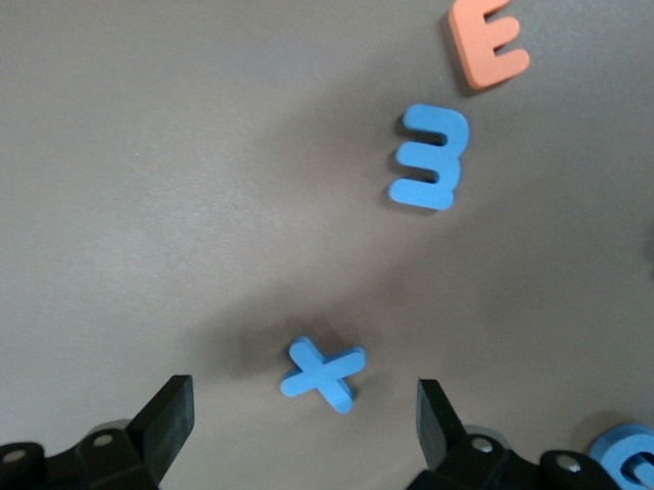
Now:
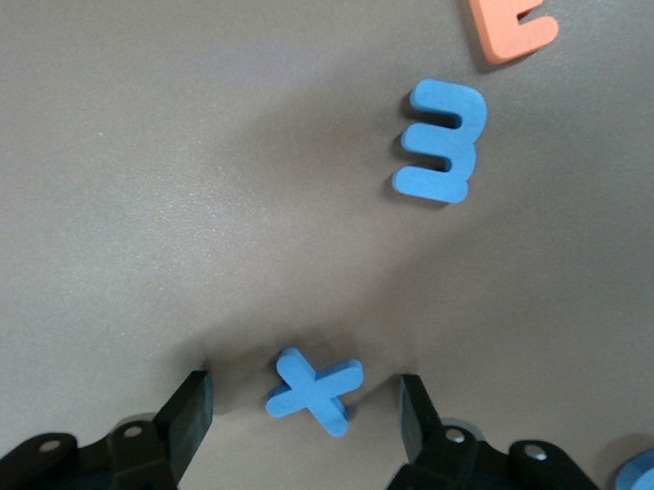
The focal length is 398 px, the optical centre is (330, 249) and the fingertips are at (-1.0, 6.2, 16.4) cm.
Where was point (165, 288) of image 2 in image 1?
[191, 284]
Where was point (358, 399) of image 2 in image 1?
[360, 380]
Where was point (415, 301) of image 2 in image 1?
[409, 295]
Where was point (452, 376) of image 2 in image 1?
[443, 360]
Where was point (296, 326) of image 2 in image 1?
[306, 317]
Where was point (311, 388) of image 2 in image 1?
[320, 371]
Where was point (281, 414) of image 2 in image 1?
[294, 394]
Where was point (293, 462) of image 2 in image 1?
[305, 437]
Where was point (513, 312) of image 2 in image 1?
[496, 304]
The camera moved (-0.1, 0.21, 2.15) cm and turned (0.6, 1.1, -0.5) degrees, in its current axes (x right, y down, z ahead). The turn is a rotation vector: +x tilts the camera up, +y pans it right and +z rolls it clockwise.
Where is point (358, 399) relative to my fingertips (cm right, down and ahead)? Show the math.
Match in image 1: (360, 380)
Lens distortion: small
With the camera's turn undone = (360, 380) rotated by (-0.6, -1.1, 0.5) degrees = (351, 385)
Parallax in y = 385 − 399 = -14 px
Pixels from centre = 385 − 249 = 136 px
Depth = (focal length × move down − pixels from centre × move ahead) ÷ parallax = (398 × 0.21 − 136 × 2.15) ÷ (-14) = (83.58 − 292.4) ÷ (-14) = -208.82 ÷ (-14) = 14.9 cm
Right of the camera = (x − centre x) × depth ÷ focal length = (358 − 330) × 14.9 ÷ 398 = 1.0 cm
Down from the camera = (y − centre y) × depth ÷ focal length = (399 − 249) × 14.9 ÷ 398 = 5.6 cm
From the fingertips = (right, down, depth) − fingertips = (1.0, 5.6, 14.9) − (-1.0, 6.2, 16.4) = (2.0, -0.6, -1.5) cm
Is that point where the fingertips would close? maybe
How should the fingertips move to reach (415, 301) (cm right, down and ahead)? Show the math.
Match in image 1: (409, 295)
Lens distortion: small
With the camera's turn undone = (409, 295) rotated by (-0.6, -1.1, 0.5) degrees = (401, 300)
Parallax in x = 401 − 415 = -14 px
Pixels from centre = 401 − 330 = 71 px
Depth = (focal length × move right − pixels from centre × move ahead) ÷ parallax = (398 × (-0.1) − 71 × 2.15) ÷ (-14) = (-39.8 − 152.65) ÷ (-14) = -192.45 ÷ (-14) = 13.7 cm
Right of the camera = (x − centre x) × depth ÷ focal length = (415 − 330) × 13.7 ÷ 398 = 2.9 cm
Down from the camera = (y − centre y) × depth ÷ focal length = (301 − 249) × 13.7 ÷ 398 = 1.8 cm
From the fingertips = (right, down, depth) − fingertips = (2.9, 1.8, 13.7) − (-1.0, 6.2, 16.4) = (3.9, -4.4, -2.7) cm
Is that point where the fingertips would close? no
